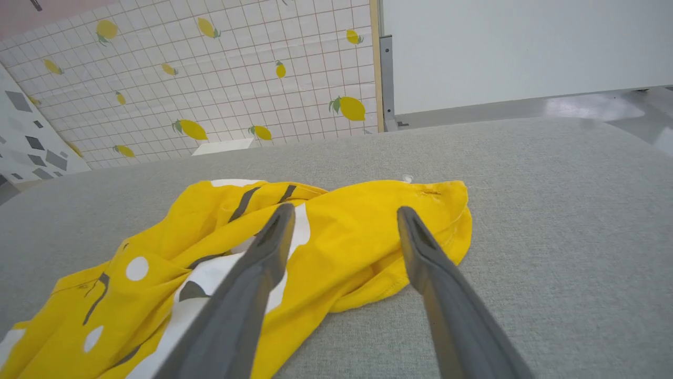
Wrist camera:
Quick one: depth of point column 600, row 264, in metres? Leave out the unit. 0.178
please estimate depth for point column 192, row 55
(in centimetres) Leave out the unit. 79.2
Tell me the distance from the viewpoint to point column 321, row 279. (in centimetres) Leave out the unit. 17.1
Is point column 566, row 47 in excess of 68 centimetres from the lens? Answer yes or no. Yes.
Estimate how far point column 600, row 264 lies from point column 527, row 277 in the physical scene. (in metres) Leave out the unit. 0.056
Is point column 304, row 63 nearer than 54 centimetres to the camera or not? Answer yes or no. No.
